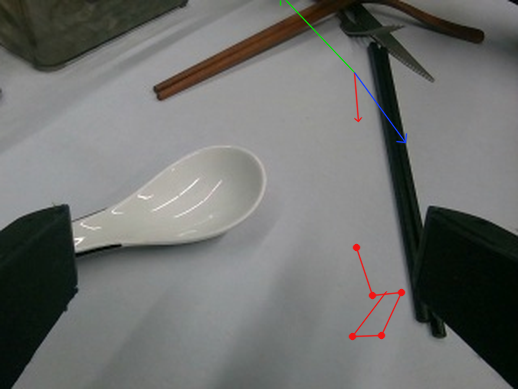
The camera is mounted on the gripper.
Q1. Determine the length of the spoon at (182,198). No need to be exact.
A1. 7 cm.

